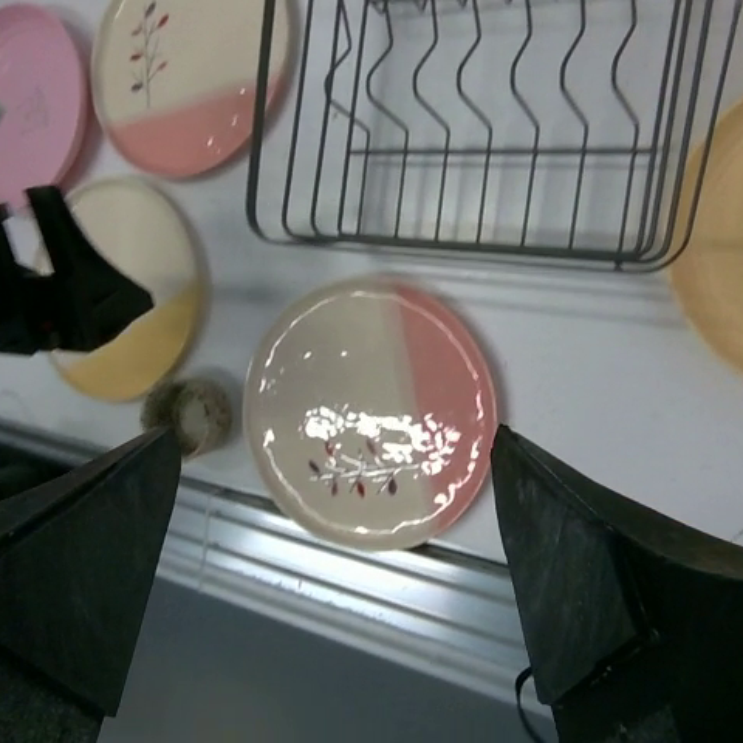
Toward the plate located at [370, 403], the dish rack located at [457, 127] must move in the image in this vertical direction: down.
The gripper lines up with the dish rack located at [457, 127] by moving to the right.
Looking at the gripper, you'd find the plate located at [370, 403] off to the right in this shot.
